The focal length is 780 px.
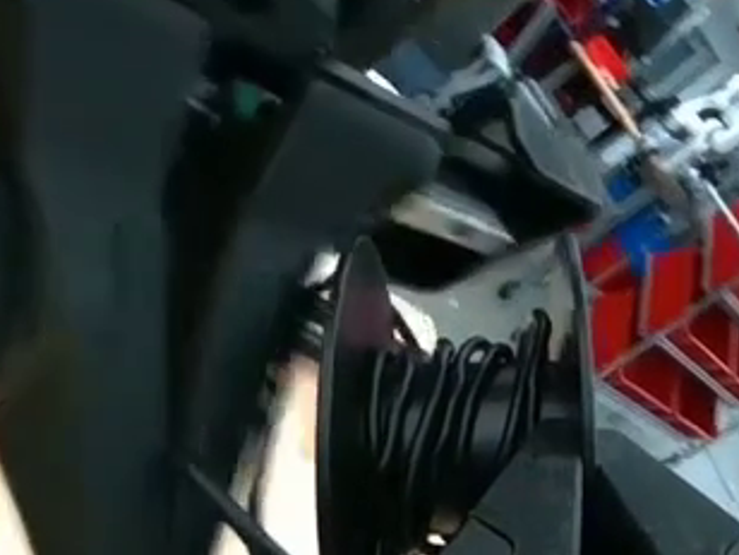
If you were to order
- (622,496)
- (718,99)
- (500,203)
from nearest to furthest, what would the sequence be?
(622,496) < (500,203) < (718,99)

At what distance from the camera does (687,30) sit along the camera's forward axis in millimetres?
4731

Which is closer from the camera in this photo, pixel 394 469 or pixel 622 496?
pixel 622 496

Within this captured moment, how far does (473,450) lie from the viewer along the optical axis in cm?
11.1

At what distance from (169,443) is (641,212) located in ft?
12.001

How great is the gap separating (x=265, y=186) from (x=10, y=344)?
0.038 metres

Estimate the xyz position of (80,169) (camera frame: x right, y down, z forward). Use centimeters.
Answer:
(-3.3, -1.2, 10.0)

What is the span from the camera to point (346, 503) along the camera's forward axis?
0.110 meters

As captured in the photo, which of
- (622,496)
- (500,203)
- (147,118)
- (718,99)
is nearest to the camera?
(622,496)

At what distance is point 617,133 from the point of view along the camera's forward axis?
12.377 feet

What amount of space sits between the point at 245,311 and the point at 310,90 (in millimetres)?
32

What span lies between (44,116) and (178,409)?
0.039 m

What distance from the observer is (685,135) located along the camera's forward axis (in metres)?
3.384

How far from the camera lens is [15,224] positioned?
10.8 cm

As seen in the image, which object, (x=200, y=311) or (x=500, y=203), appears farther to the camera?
(x=500, y=203)

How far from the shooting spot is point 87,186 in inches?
3.95

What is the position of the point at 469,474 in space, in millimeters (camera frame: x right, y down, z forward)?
(14, 28, 110)

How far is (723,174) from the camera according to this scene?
3.331 m

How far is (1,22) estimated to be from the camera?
9.4cm

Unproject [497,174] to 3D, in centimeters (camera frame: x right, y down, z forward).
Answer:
(2.7, -2.1, 16.0)

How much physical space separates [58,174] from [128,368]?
0.024 m

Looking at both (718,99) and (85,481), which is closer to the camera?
(85,481)

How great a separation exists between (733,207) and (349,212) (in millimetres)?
3328
